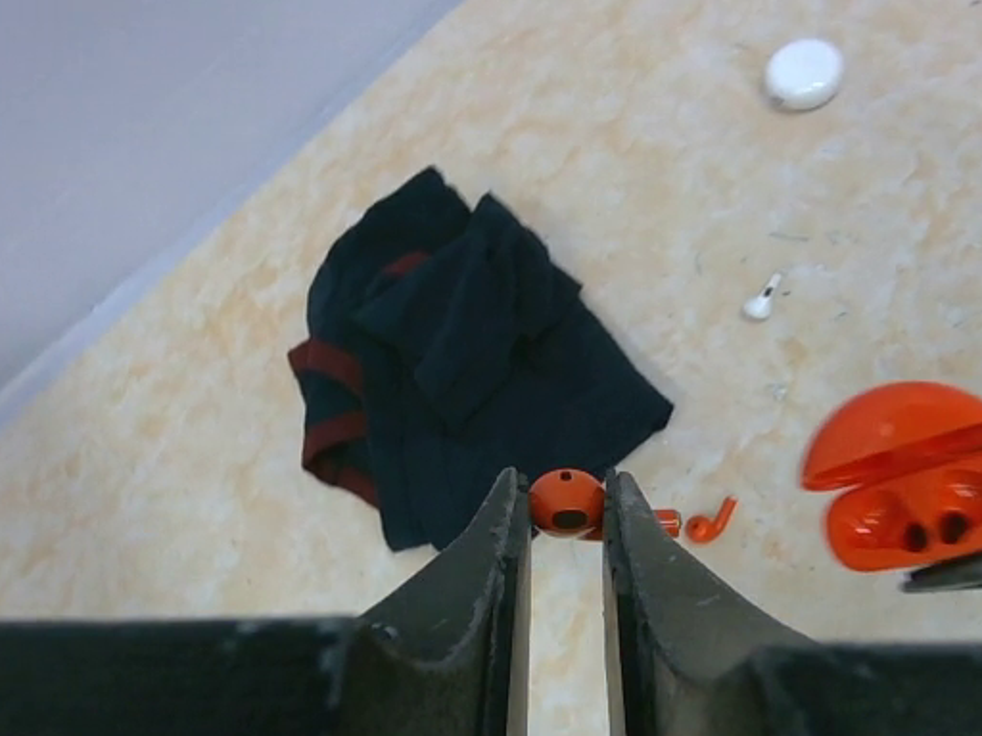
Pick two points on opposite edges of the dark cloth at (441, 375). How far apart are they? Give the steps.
Real size ≈ 20.7 cm
Edge pixels: (314, 474), (570, 276)
Size in the image = sqrt((570 - 314)^2 + (474 - 276)^2) = 324 px
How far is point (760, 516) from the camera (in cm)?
40.1
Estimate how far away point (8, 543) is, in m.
0.558
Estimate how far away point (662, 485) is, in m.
0.423
